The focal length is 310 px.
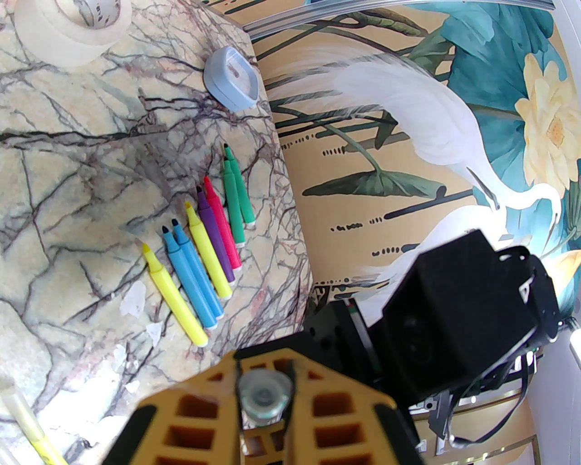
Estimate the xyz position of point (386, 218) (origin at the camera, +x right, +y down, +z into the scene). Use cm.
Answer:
(30.2, -1.1, 70.5)

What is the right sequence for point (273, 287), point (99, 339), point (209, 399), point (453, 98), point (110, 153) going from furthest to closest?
point (453, 98) → point (273, 287) → point (110, 153) → point (99, 339) → point (209, 399)

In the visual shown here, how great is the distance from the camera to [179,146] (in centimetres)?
32.1

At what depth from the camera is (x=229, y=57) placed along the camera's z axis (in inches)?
15.70

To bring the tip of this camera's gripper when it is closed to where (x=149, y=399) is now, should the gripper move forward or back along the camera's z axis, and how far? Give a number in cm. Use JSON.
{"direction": "back", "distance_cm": 3.0}

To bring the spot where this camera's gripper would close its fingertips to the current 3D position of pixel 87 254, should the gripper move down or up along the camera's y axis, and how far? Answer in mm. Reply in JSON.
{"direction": "up", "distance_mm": 23}

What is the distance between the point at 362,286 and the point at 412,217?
0.752 ft

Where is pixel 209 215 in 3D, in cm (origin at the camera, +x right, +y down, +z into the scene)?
(-6.0, -0.9, 33.6)

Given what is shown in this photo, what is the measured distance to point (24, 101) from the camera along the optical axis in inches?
5.69

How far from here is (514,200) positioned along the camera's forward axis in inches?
22.53

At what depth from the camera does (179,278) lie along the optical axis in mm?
286

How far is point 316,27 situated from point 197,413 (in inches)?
30.11

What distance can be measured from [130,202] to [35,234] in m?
0.098

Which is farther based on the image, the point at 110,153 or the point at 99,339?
the point at 110,153

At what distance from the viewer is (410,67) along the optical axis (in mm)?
574

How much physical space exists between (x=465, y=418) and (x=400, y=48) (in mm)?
3439

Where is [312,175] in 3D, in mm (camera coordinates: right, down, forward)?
(118, -115, 725)

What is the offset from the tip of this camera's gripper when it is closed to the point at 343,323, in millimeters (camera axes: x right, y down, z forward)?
(44, 3, 47)

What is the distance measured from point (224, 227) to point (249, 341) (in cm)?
16.5

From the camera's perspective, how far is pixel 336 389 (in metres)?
0.068

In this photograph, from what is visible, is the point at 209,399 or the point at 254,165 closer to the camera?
the point at 209,399

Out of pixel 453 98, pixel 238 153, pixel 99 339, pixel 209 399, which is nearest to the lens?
pixel 209 399

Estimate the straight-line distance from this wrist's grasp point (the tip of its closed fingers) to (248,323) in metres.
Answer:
0.327

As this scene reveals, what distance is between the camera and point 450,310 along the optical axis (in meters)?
0.066

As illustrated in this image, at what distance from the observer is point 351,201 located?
71.8 cm

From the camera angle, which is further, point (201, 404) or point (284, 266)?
point (284, 266)

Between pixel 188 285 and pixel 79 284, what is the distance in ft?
0.387
